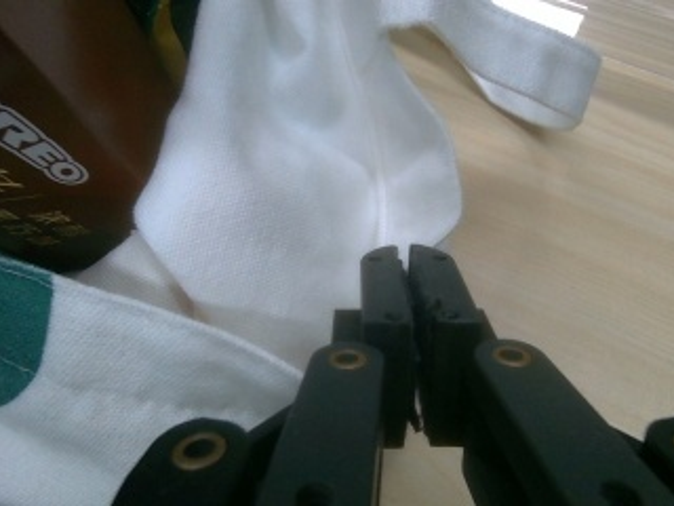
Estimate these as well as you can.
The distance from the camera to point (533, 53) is one hundred eighty-nine millimetres.
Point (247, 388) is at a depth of one hundred fourteen millimetres.
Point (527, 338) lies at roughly one hundred seventy-three millimetres from the camera.
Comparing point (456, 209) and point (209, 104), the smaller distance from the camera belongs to point (209, 104).
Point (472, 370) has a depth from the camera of seventy millimetres.
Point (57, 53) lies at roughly one hundred eleven millimetres from the camera.
